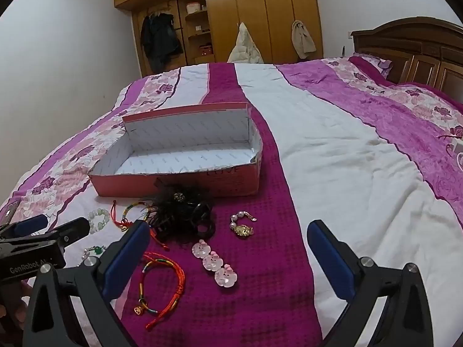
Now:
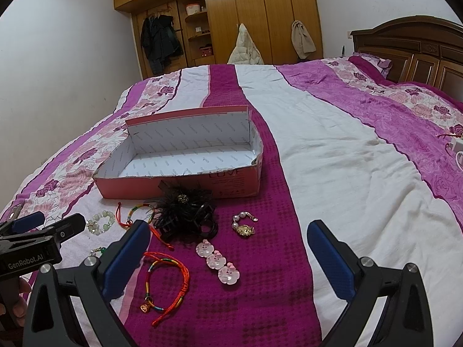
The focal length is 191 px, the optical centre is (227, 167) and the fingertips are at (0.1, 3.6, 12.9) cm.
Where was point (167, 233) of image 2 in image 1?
[162, 232]
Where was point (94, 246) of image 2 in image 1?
[87, 245]
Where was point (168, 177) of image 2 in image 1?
[164, 175]
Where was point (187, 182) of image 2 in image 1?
[184, 180]
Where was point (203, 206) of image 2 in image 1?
[199, 204]
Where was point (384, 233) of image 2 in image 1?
[387, 233]
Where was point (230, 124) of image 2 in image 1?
[229, 121]
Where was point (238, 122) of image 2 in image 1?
[237, 120]
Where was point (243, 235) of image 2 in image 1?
[241, 236]
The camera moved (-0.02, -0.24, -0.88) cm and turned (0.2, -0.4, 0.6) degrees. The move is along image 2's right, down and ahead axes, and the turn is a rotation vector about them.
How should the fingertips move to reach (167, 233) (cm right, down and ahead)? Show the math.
Same point in image 1: (162, 232)
Lens distortion: small
With the camera's turn undone = (162, 232) rotated by (-0.2, 0.4, -0.6) degrees = (164, 233)
Parallax in x = 164 − 167 = -3 px, too small to triangulate
Depth ≈ 20.1 cm
Right of the camera ≈ -6.9 cm
Down from the camera ≈ 7.5 cm
From the fingertips = (right, down, depth) − fingertips = (-6.9, 7.5, 20.1) − (0.1, 3.6, 12.9) = (-7.0, 3.9, 7.2) cm
Between the fingers? no
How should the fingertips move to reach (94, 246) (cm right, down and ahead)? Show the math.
Same point in image 1: (87, 245)
Lens distortion: too large to triangulate
Depth ≈ 19.5 cm
Right of the camera ≈ -18.1 cm
Down from the camera ≈ 10.8 cm
From the fingertips = (right, down, depth) − fingertips = (-18.1, 10.8, 19.5) − (0.1, 3.6, 12.9) = (-18.2, 7.2, 6.6) cm
Between the fingers? no
